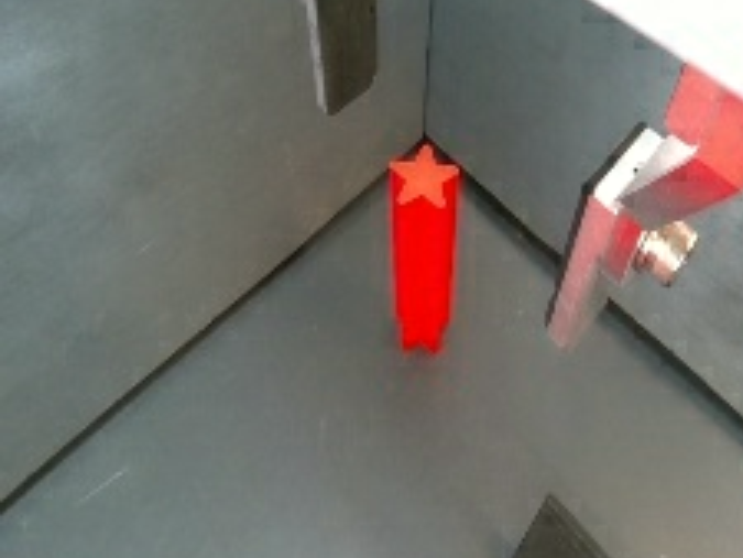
i wonder if the red star-topped peg is wider than 6 centimetres

Nope.

